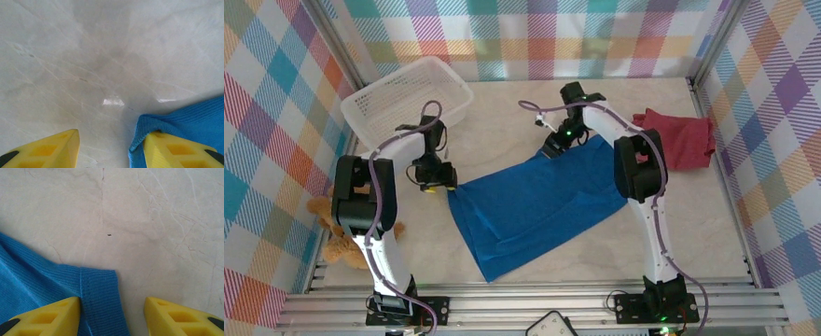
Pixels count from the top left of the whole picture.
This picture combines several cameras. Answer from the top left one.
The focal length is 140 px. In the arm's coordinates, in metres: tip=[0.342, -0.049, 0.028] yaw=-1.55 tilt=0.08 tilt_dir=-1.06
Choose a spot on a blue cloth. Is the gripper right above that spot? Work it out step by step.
Blue cloth: pixel (182, 119)
Where the gripper would land: (109, 124)
Gap right in the image ~ 0.054 m
Gap up in the image ~ 0.005 m
Image right, in the arm's axes = (cos(yaw), sin(yaw)) = (cos(-1.55), sin(-1.55)) = (0.021, -1.000)
Image up, in the arm's axes = (-sin(yaw), cos(yaw)) = (1.000, 0.021)
Move = gap right * image right + gap up * image up = 0.054 * (0.021, -1.000) + 0.005 * (1.000, 0.021) = (0.006, -0.054) m
New position = tip + move = (0.342, -0.049) + (0.006, -0.054) = (0.348, -0.103) m
Distance to move = sqrt(0.006**2 + (-0.054)**2) = 0.054 m
Lined up (within 0.02 m)? 0.054 >= 0.02, so no
